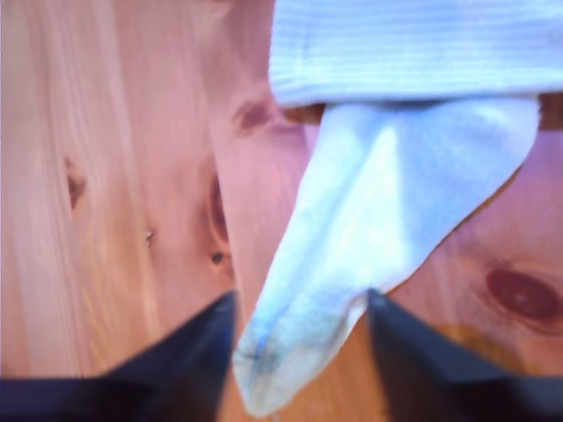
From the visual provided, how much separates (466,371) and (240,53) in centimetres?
16.2

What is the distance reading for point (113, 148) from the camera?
0.695 feet

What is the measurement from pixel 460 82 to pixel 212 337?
0.11m

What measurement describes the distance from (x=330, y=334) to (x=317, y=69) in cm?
9.9

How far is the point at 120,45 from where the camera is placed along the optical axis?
0.692 feet

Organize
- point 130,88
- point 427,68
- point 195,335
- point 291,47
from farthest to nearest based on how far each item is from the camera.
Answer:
point 130,88
point 291,47
point 427,68
point 195,335

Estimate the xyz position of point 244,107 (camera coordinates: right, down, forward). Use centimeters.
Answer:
(-2.0, -5.1, 18.6)

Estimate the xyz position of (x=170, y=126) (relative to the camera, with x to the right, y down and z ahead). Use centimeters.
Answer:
(-5.9, -4.5, 20.0)

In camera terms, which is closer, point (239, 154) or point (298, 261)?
point (298, 261)

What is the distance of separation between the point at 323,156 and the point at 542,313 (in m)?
0.10

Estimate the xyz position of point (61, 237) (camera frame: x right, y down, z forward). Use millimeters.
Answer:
(-126, 12, 223)

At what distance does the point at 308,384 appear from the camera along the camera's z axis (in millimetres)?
175

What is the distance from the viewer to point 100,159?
21.5 centimetres

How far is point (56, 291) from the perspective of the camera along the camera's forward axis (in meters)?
0.22

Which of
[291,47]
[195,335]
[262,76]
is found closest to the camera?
[195,335]

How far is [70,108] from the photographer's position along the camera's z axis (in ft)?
0.73

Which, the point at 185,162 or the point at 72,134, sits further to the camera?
the point at 72,134

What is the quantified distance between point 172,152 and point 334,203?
0.320 feet

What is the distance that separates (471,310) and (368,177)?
0.07m

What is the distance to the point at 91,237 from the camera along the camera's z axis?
8.51 inches

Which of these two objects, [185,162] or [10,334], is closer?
[185,162]

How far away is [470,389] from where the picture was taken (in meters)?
0.07

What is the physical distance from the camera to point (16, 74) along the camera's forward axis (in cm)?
23.7
